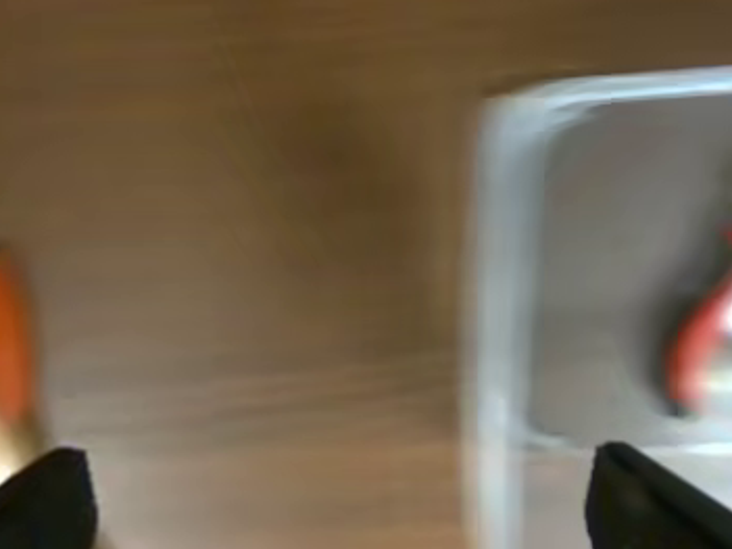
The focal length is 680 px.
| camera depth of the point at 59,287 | 29 centimeters |
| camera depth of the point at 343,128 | 26 centimeters |
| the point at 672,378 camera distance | 30 centimeters |
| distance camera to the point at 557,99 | 26 centimeters |
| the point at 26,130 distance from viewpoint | 26 centimeters |
